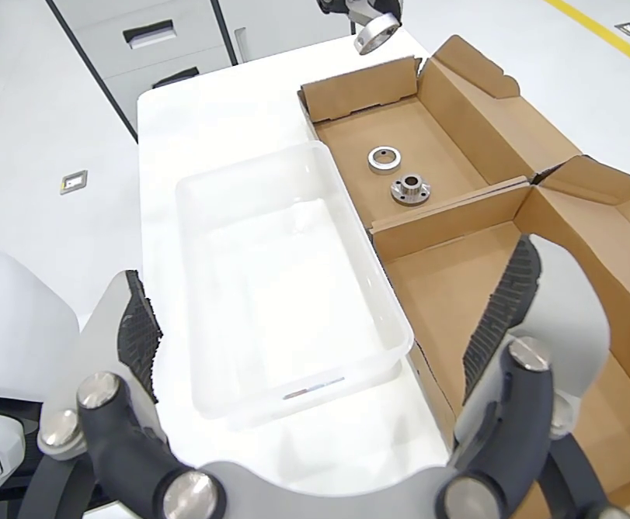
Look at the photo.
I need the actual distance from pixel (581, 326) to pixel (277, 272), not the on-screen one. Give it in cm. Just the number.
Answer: 43.6
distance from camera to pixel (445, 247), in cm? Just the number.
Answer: 47.8
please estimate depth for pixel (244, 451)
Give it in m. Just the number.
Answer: 0.388
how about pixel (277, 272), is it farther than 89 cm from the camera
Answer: No
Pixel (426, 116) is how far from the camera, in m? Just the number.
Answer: 0.626
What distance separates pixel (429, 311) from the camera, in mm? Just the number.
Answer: 434
